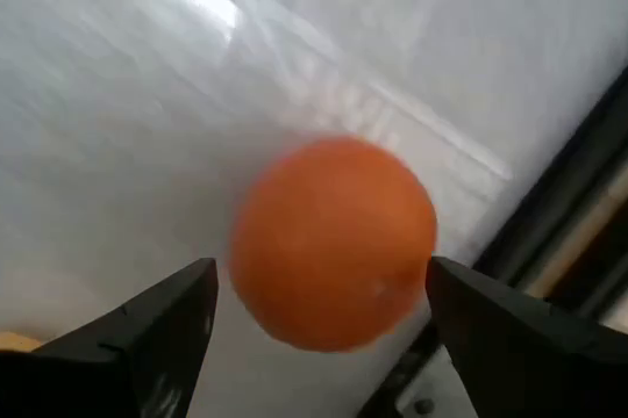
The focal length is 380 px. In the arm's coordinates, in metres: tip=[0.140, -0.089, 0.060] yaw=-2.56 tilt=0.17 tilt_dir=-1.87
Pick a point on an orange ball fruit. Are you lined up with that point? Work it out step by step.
Orange ball fruit: pixel (332, 243)
Going straight down, the gripper lands at: (318, 264)
Error right in the image: about 0.004 m
Error up in the image: about 0.007 m
Image right, in the arm's axes = (cos(yaw), sin(yaw)) = (cos(-2.56), sin(-2.56)) = (-0.836, -0.549)
Image up, in the arm's axes = (-sin(yaw), cos(yaw)) = (0.549, -0.836)
Move = error right * image right + error up * image up = 0.004 * (-0.836, -0.549) + 0.007 * (0.549, -0.836) = (0.000, -0.008) m
New position = tip + move = (0.140, -0.089) + (0.000, -0.008) = (0.140, -0.097) m
Distance to move = sqrt(0.000^2 + (-0.008)^2) = 0.008 m
Lined up (within 0.02 m)? 0.008 < 0.02, so yes
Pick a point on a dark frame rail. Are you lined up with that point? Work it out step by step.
Dark frame rail: pixel (562, 221)
Going straight down, the gripper lands at: (318, 264)
Error right in the image: about 0.145 m
Error up in the image: about -0.008 m (measured in the arm's xy plane; from this camera angle, the point appears above the landing spot)
Image right, in the arm's axes = (cos(yaw), sin(yaw)) = (cos(-2.56), sin(-2.56)) = (-0.836, -0.549)
Image up, in the arm's axes = (-sin(yaw), cos(yaw)) = (0.549, -0.836)
Move = error right * image right + error up * image up = 0.145 * (-0.836, -0.549) + (-0.008) * (0.549, -0.836) = (-0.126, -0.073) m
New position = tip + move = (0.140, -0.089) + (-0.126, -0.073) = (0.014, -0.162) m
Distance to move = sqrt((-0.126)^2 + (-0.073)^2) = 0.146 m
Lined up (within 0.02 m)? 0.146 >= 0.02, so no
